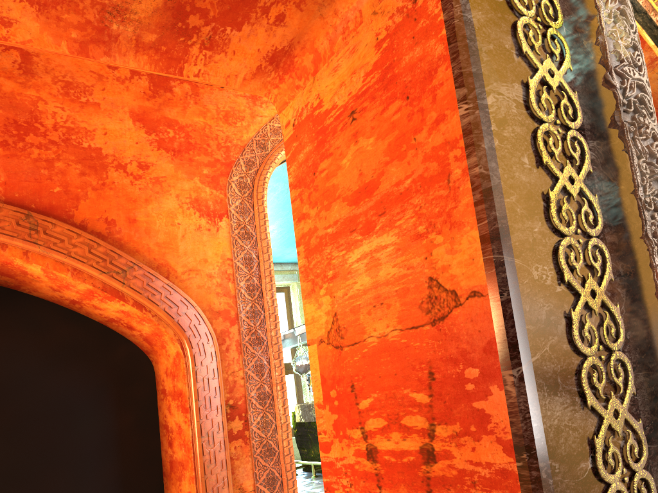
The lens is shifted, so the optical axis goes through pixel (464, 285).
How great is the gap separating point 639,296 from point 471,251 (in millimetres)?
639

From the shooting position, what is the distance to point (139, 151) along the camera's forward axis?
3.88 meters

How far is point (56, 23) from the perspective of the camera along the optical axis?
1.69 metres

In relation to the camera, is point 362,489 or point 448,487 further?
point 362,489

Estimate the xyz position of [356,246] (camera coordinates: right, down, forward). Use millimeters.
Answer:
(-358, -135, 1872)

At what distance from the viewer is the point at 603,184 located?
1.76 m

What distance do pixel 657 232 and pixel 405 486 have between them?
3.63 ft

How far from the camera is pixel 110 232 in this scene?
3.66 meters

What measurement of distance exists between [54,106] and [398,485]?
362cm

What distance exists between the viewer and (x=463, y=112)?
1457 mm

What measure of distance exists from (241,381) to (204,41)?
272 cm

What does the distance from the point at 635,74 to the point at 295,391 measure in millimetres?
11824

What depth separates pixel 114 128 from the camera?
3.80 meters

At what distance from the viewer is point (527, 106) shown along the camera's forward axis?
158cm

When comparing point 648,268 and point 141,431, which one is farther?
point 141,431

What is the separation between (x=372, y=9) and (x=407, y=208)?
67 centimetres

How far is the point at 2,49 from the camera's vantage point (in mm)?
3475

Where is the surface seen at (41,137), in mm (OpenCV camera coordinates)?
(-2715, -957, 3520)

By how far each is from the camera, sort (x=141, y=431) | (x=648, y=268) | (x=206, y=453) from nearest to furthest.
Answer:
(x=648, y=268) → (x=206, y=453) → (x=141, y=431)

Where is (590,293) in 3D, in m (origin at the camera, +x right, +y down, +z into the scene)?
(0.37, 0.02, 1.56)

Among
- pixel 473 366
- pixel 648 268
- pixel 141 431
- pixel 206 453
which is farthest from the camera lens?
pixel 141 431

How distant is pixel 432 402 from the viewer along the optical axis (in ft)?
5.18

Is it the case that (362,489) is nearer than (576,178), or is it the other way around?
(576,178)
